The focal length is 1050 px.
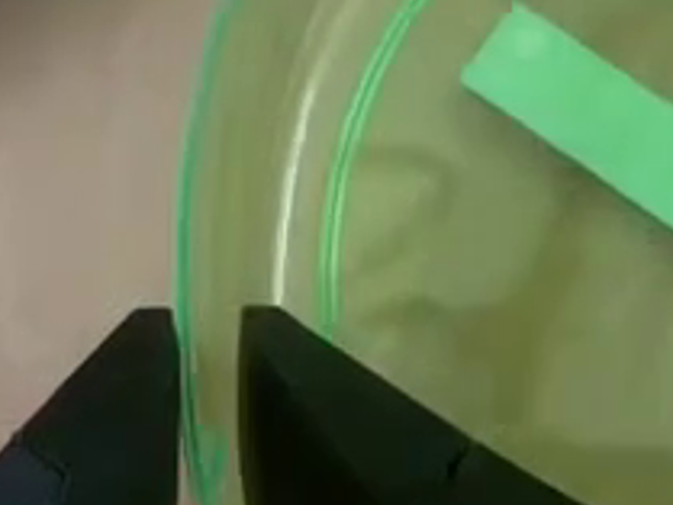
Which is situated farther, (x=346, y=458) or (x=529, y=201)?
(x=529, y=201)

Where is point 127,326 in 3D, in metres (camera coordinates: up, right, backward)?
(-0.007, -0.020, -0.099)

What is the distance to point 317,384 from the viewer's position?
8.9 centimetres

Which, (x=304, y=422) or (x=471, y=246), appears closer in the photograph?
(x=304, y=422)

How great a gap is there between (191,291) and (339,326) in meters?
0.017

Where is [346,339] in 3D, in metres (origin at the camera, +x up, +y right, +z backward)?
(-0.010, 0.001, -0.121)

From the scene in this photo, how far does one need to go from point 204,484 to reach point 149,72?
0.049 metres

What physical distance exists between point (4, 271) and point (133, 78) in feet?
0.092

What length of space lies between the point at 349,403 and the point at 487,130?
50mm

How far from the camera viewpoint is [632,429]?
0.392ft

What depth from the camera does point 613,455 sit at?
0.119m

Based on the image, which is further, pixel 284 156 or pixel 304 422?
pixel 284 156

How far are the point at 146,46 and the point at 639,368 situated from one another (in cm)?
6.5

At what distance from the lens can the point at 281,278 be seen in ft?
0.397

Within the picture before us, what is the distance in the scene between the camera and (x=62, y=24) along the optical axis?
124 mm

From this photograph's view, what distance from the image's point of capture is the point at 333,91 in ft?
0.409

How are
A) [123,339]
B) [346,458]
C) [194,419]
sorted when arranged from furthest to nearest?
[194,419] → [123,339] → [346,458]

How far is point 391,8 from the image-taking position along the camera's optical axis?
12.6 cm

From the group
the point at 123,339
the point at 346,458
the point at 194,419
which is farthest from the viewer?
the point at 194,419

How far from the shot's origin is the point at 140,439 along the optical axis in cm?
7.5

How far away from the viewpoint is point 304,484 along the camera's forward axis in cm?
8.3

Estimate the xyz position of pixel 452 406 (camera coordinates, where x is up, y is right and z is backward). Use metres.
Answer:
(-0.017, 0.012, -0.120)

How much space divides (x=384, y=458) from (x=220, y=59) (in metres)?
0.064
